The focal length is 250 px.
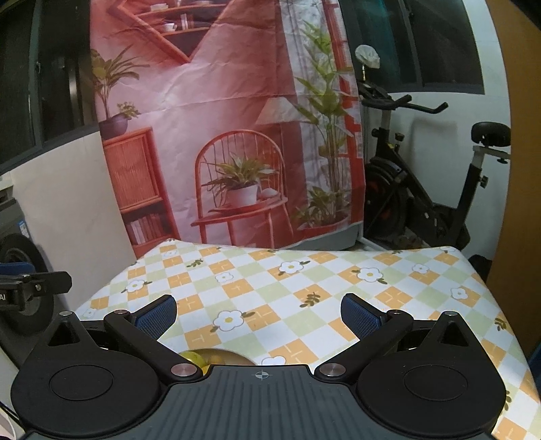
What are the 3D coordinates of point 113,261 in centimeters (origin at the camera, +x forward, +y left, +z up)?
(123.5, 81.2, -13.6)

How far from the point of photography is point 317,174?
121.7 centimetres

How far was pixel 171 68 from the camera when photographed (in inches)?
31.43

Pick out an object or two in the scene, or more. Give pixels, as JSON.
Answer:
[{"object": "yellow fruit", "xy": [191, 357]}]

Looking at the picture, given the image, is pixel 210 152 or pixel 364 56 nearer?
pixel 210 152

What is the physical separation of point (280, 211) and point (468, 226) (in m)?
1.08

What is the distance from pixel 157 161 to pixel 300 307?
0.79m

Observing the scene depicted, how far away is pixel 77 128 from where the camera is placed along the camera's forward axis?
100.8 cm

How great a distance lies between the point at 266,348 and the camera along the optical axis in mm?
373

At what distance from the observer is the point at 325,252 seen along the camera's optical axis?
24.86 inches

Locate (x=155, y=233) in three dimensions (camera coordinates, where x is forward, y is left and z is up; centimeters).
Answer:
(100.3, 43.5, 1.3)

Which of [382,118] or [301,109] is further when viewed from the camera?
[382,118]

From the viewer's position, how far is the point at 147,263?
2.286 feet

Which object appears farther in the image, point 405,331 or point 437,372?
point 405,331

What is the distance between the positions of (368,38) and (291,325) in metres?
2.11

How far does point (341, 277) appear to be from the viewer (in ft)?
1.68

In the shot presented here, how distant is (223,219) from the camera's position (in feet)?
3.65

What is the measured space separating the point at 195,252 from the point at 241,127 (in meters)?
0.59
